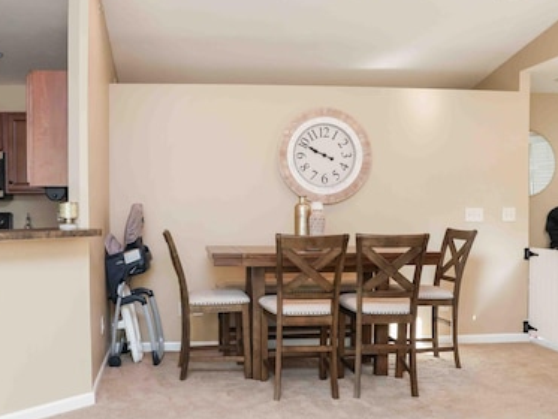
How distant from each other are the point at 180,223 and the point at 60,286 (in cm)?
158

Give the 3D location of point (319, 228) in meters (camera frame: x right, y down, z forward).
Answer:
(0.29, 0.14, 4.03)

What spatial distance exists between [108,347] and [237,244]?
1.29 meters

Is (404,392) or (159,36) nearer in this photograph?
(404,392)

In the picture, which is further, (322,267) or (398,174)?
(398,174)

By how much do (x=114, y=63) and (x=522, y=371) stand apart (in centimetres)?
393

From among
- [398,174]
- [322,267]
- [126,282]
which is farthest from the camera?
[398,174]

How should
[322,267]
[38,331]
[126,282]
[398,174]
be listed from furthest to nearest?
[398,174] > [126,282] > [322,267] > [38,331]

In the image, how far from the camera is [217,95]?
14.4ft

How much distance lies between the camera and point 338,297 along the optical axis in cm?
330

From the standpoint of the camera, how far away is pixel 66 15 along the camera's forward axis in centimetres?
380

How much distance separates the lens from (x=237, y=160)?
4407 millimetres

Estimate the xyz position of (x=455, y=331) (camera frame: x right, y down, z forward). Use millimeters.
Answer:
(1244, 874, 3983)

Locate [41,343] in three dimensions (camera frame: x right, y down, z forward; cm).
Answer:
(-126, 71, 269)

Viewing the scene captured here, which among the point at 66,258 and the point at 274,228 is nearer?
the point at 66,258

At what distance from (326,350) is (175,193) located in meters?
1.81

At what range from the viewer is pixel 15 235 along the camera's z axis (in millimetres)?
2398

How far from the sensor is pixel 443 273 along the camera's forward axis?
4271 millimetres

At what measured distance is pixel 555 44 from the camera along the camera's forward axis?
4419 mm

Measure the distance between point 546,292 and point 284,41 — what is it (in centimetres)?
299

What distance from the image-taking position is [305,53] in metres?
4.53

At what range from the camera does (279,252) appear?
10.1 ft

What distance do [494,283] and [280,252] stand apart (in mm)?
2557
